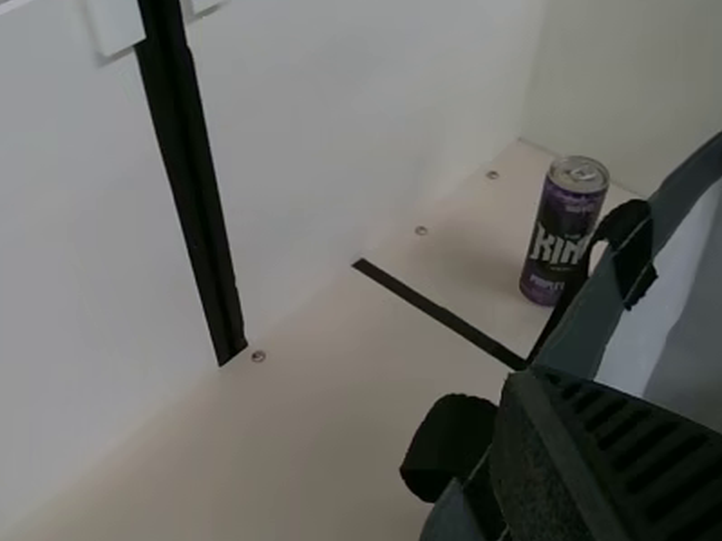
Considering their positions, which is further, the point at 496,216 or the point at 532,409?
the point at 496,216

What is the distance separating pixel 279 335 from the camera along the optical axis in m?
0.736

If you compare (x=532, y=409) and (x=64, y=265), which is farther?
(x=64, y=265)

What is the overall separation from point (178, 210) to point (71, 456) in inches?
9.63

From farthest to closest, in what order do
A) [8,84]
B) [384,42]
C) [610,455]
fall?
[384,42] → [8,84] → [610,455]

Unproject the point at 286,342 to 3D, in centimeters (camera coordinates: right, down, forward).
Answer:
(-7.8, 7.6, 72.9)

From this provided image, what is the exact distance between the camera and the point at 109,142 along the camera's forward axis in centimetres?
47.2

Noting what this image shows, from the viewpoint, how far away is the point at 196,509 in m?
0.601

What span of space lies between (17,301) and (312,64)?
30.0cm

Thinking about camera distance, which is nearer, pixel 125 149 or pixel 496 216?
pixel 125 149

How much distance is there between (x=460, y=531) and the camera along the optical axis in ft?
0.656

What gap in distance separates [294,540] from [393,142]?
15.90 inches

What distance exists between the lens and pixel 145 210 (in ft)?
1.734

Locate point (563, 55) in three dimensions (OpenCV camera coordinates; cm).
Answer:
(22.8, -24.3, 84.9)

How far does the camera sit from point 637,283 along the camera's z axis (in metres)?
0.289

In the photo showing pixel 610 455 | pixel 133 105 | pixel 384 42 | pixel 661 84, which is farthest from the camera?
pixel 661 84

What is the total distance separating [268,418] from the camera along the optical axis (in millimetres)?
666

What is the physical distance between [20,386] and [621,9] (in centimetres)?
68.7

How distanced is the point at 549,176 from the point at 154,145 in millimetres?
365

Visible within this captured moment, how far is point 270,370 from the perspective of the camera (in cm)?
70.5

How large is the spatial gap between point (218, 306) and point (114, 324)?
0.113m

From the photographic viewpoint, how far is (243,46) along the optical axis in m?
0.525

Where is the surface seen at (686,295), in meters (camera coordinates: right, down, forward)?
(0.151, 0.013, 0.345)
